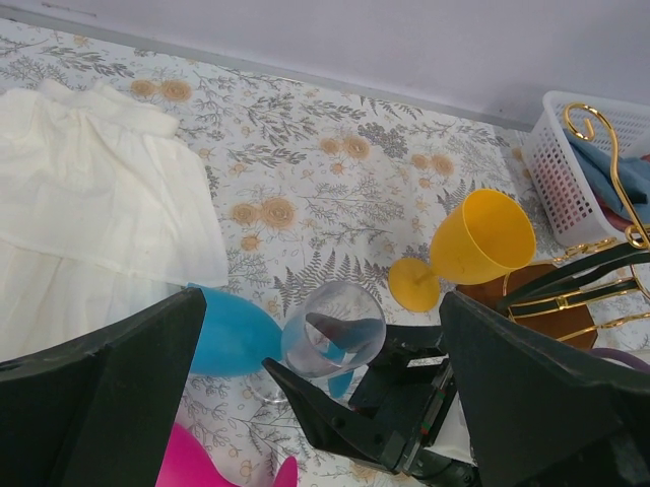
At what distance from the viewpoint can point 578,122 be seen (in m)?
0.675

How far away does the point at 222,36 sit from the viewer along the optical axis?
1.846ft

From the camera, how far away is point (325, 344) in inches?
9.84

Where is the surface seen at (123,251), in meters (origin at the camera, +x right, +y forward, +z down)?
(-0.196, 0.377, 0.002)

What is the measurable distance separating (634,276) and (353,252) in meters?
0.368

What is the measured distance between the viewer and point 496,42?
592 millimetres

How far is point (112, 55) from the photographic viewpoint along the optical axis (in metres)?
0.516

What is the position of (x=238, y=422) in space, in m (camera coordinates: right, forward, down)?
(-0.087, 0.383, 0.169)

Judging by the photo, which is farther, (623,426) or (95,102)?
(95,102)

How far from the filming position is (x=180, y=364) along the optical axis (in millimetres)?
127

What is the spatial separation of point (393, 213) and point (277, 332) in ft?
0.850

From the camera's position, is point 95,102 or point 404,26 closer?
point 95,102

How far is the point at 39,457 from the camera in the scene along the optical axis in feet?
0.220

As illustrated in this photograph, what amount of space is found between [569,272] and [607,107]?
50.4 cm

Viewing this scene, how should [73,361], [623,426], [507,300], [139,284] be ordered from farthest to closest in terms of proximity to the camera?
[507,300] > [139,284] > [73,361] > [623,426]

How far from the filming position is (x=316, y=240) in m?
0.494

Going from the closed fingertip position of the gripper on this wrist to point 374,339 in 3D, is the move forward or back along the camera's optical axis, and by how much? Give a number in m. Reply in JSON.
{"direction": "forward", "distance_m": 0.095}

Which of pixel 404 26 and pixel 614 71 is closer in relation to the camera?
pixel 404 26

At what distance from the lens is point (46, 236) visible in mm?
349

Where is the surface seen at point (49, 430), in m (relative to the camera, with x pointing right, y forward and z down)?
(-0.049, 0.068, 0.032)

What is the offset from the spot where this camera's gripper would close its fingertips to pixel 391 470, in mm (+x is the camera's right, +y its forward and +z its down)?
(40, 72, 107)

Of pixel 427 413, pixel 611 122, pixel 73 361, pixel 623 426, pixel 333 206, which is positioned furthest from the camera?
pixel 611 122

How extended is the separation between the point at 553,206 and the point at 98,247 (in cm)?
62.9

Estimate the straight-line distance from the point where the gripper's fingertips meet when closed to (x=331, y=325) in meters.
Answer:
0.107

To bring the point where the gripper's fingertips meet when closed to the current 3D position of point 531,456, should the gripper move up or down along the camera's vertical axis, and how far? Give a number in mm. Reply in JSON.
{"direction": "down", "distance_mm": 26}

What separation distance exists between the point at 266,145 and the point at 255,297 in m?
0.215

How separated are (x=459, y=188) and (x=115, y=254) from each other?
48.4 cm
